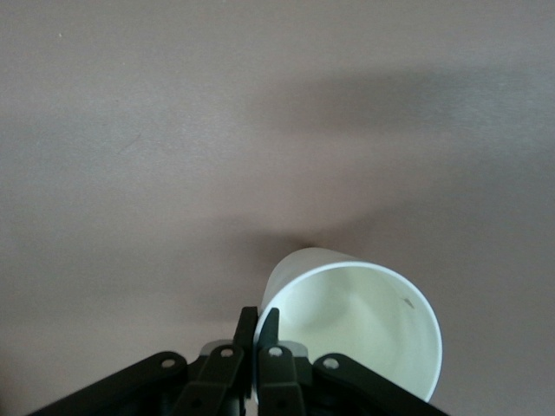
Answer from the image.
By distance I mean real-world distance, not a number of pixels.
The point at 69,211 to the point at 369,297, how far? The distance is about 20.1 centimeters.
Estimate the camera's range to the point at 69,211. I'd estimate 22.3 centimeters.
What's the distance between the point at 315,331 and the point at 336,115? I'd say 13.4 centimeters.
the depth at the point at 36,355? Maybe 25.4 centimeters.
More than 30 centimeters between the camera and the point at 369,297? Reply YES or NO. NO
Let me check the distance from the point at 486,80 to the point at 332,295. Somewhere around 15.7 centimeters.
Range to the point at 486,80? About 19.3 centimeters.
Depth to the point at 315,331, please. I'd say 21.2 centimeters.
